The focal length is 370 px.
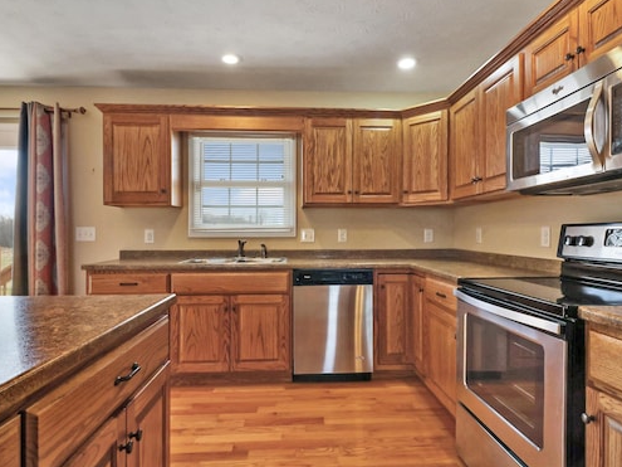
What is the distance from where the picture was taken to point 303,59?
2805 millimetres

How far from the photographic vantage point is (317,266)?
9.15 ft

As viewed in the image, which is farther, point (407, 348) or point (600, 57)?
point (407, 348)

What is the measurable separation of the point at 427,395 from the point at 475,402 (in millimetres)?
921

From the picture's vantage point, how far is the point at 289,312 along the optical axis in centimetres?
280

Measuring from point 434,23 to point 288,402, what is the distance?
2.61m

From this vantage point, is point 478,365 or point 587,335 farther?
point 478,365

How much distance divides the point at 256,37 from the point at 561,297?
2.30 metres

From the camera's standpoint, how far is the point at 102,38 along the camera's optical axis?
252 centimetres

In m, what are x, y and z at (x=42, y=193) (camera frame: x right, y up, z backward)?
(-2.20, 0.33, -3.09)

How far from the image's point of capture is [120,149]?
2968mm

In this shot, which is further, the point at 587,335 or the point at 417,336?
the point at 417,336

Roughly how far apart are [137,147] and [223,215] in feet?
2.89

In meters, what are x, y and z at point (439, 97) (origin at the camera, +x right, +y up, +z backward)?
(1.19, 1.26, -3.44)

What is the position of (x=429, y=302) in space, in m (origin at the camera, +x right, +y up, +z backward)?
(0.80, -0.47, -2.52)

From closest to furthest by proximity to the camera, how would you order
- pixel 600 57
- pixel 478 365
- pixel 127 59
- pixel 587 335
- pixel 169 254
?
1. pixel 587 335
2. pixel 600 57
3. pixel 478 365
4. pixel 127 59
5. pixel 169 254

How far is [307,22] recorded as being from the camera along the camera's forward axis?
7.57 feet

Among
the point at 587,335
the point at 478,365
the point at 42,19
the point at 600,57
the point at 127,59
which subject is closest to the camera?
the point at 587,335

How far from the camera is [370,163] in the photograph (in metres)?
3.09

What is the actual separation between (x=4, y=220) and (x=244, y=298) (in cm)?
233

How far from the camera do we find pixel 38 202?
10.1 ft

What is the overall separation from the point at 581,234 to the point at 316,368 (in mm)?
1900

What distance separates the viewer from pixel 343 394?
2.60 metres
